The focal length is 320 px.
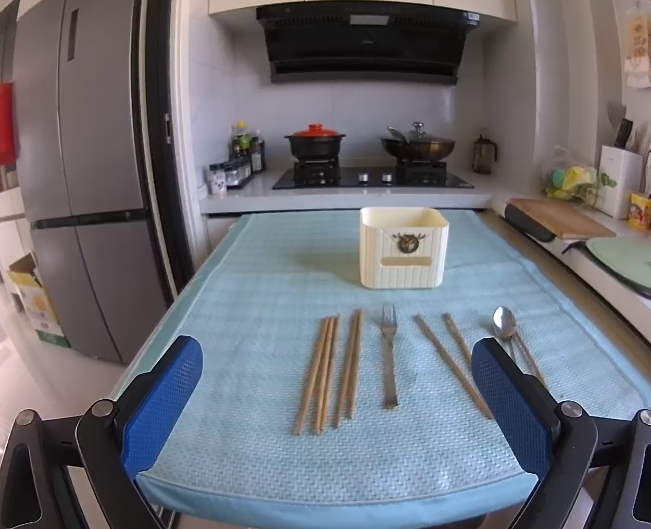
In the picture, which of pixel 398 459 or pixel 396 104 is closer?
pixel 398 459

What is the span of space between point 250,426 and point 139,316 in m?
1.120

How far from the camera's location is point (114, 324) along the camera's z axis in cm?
124.0

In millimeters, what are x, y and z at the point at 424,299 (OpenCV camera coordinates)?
(179, 65, 564)

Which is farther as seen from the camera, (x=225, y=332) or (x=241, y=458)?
(x=225, y=332)

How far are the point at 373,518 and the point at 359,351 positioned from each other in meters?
0.243

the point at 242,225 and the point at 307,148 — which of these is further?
the point at 307,148

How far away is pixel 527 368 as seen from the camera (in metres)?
0.377

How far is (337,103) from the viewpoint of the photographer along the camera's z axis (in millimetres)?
1415

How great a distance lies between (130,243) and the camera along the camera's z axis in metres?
1.056

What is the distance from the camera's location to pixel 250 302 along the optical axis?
1.903ft

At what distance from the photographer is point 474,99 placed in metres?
1.359

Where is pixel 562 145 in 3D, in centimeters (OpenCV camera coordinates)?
(95.0, -46.8, 96.9)

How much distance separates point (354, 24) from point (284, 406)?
4.501 feet

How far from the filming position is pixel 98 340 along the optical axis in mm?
1306

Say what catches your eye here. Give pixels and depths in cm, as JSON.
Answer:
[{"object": "bench", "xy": [337, 502], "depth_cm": 25.0}, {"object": "cream ribbed utensil holder", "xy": [403, 249], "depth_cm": 56.3}, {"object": "metal fork", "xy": [389, 356], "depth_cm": 43.4}]

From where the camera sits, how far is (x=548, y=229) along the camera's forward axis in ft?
2.217

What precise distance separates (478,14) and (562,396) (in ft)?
4.353
